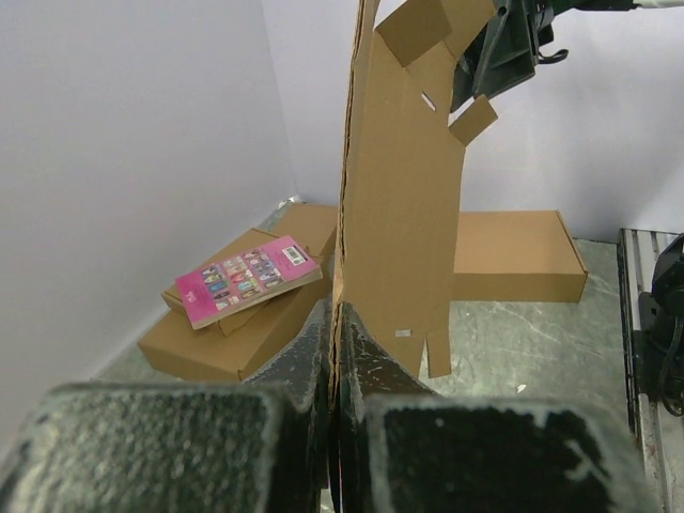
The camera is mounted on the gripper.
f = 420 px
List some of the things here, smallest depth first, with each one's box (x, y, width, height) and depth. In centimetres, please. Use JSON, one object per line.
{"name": "metal rail", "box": [618, 230, 66, 283], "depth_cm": 46.8}
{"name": "brown cardboard box", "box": [139, 204, 198, 176], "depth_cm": 59.2}
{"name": "pink book", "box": [175, 236, 148, 93], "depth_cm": 61.1}
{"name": "brown cardboard box", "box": [451, 211, 137, 91], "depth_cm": 66.5}
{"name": "brown cardboard box", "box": [161, 203, 176, 134], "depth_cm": 86.2}

